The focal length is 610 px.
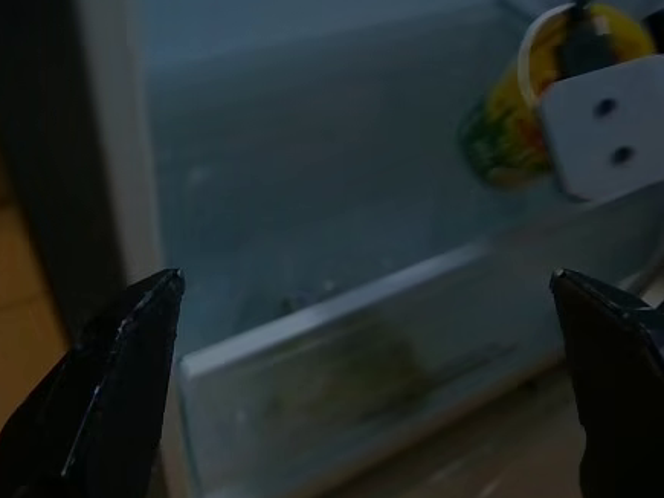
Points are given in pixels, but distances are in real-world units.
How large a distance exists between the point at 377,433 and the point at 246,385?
0.228 meters

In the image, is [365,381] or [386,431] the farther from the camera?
[386,431]

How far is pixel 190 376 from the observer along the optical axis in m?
0.310

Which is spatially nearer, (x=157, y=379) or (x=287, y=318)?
(x=157, y=379)

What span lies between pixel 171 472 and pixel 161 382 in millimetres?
279

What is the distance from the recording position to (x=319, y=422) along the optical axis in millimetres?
462

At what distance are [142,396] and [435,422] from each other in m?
0.545

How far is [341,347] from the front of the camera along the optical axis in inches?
14.69

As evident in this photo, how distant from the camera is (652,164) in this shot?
237mm

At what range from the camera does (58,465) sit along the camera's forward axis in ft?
0.218

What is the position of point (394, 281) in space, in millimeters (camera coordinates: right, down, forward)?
(36, 19, 351)

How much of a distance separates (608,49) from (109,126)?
0.197 metres

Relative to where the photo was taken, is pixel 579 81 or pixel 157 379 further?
pixel 579 81

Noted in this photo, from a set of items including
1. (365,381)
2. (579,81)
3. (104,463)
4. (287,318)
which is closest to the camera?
(104,463)

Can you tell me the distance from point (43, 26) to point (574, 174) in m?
0.196

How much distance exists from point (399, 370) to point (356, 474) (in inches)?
6.78

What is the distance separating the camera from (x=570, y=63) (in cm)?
24.8

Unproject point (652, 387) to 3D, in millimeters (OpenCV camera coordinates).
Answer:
(40, 17, 78)

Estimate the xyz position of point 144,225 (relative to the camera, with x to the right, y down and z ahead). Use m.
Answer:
(-0.054, -0.007, 0.175)

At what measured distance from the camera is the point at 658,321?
0.083 metres

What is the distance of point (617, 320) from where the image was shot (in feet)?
0.284

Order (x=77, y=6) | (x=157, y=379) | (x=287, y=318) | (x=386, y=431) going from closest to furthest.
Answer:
(x=157, y=379), (x=77, y=6), (x=287, y=318), (x=386, y=431)

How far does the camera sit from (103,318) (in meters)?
0.087
